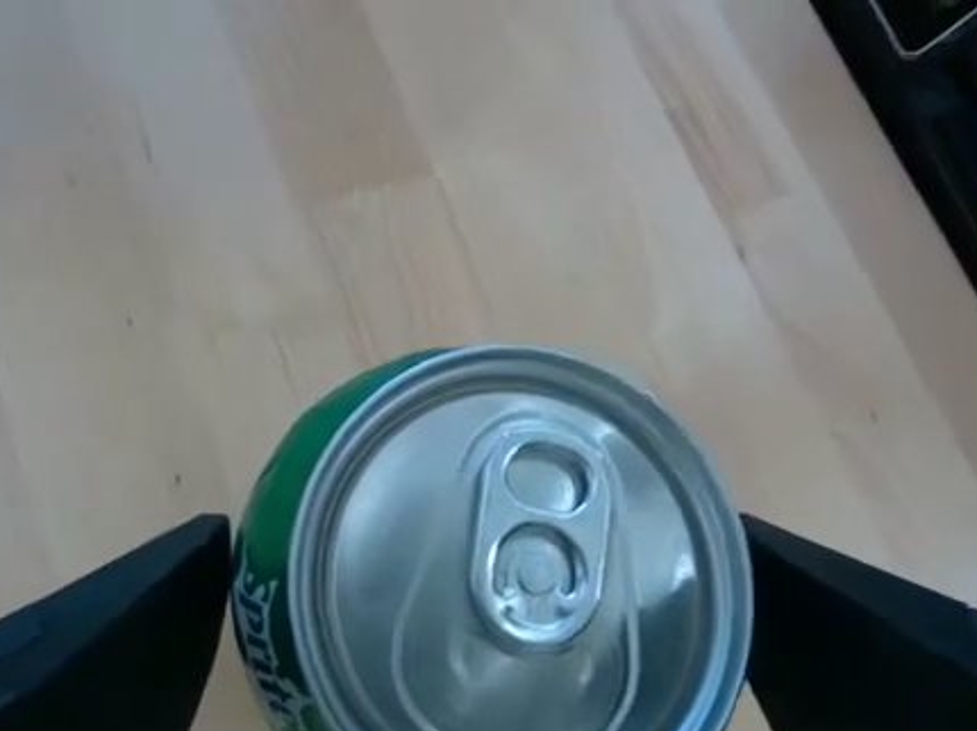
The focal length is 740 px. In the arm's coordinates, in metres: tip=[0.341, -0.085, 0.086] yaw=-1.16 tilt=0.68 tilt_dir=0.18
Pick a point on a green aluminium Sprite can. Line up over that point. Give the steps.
Green aluminium Sprite can: pixel (494, 598)
Spot straight below the gripper: (465, 544)
Error right in the image ≈ -0.003 m
Error up in the image ≈ -0.009 m
Image right, in the arm's axes = (cos(yaw), sin(yaw)) = (cos(-1.16), sin(-1.16)) = (0.399, -0.917)
Image up, in the arm's axes = (-sin(yaw), cos(yaw)) = (0.917, 0.399)
Move = error right · image right + error up · image up = -0.003 · (0.399, -0.917) + (-0.009) · (0.917, 0.399) = (-0.009, -0.001) m
Target = tip + move = (0.341, -0.085) + (-0.009, -0.001) = (0.332, -0.086) m
Distance to move = √((-0.009)² + (-0.001)²) = 0.009 m
Already lined up (within 0.02 m)? 0.009 < 0.02, so yes
